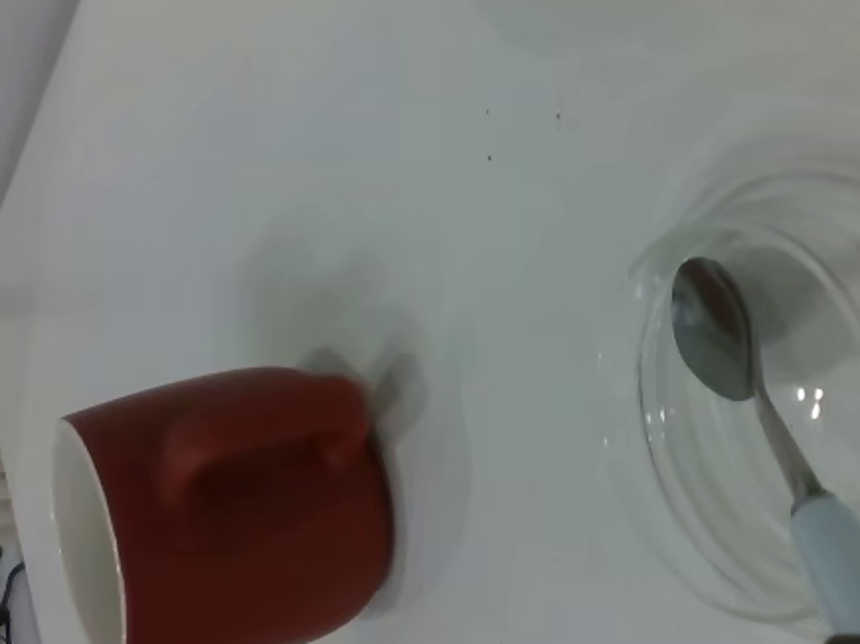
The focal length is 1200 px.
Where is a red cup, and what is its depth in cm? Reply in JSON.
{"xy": [220, 502], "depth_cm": 34.7}
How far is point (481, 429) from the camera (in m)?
0.332
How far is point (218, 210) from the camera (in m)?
0.471
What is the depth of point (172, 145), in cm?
50.3
